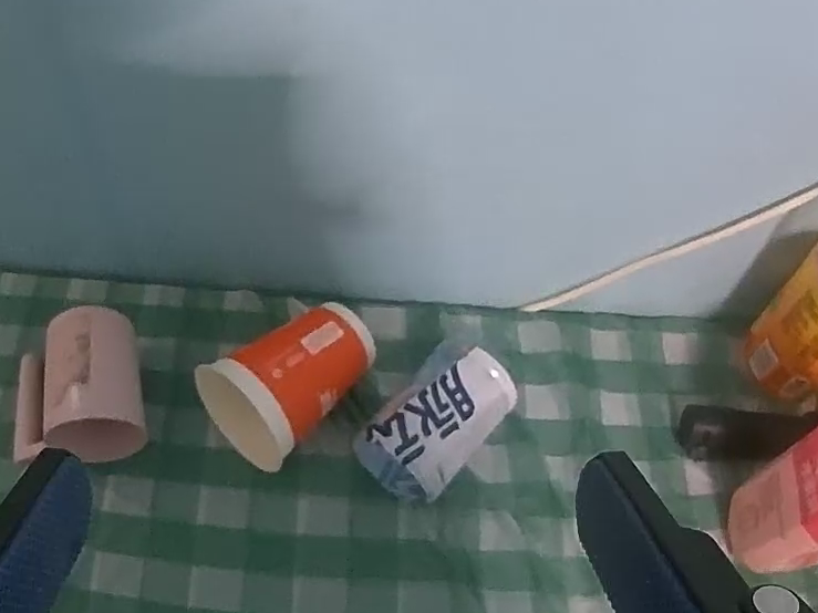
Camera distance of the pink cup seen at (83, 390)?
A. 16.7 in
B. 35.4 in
A.
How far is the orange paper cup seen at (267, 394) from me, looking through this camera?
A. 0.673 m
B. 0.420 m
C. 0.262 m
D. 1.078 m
B.
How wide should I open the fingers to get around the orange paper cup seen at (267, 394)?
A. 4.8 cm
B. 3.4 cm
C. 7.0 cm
C.
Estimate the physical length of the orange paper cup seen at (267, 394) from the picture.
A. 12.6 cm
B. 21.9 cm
A.
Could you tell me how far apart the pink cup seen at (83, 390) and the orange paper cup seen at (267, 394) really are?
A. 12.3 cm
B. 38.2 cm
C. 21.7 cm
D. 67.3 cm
A.
